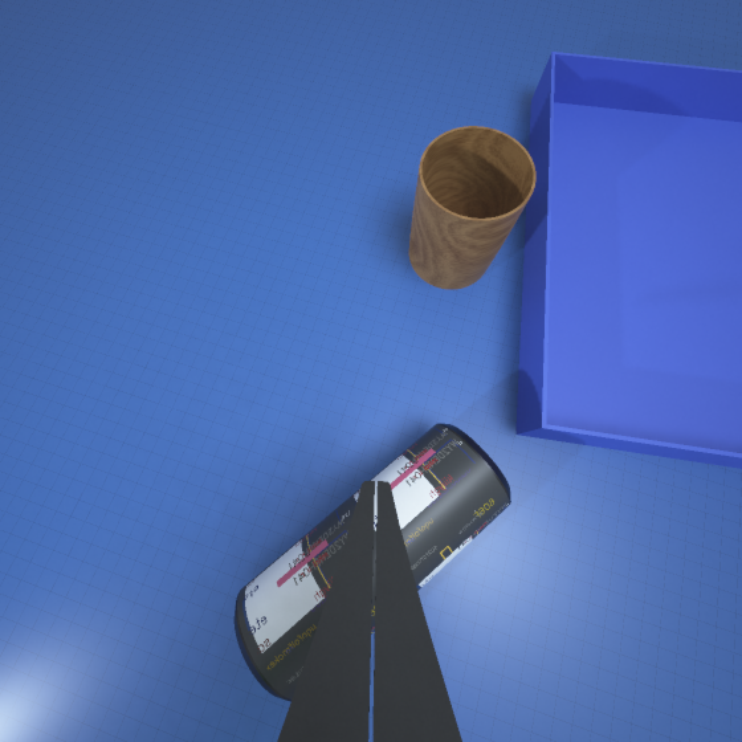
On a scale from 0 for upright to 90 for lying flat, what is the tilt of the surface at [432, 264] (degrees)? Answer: 2°
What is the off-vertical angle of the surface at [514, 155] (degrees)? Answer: 0°
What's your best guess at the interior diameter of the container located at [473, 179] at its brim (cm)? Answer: 5.6 cm
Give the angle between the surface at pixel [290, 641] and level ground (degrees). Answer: 4°
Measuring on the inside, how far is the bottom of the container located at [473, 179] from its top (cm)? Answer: 6.6 cm
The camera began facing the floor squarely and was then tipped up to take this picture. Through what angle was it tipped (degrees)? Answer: 16°
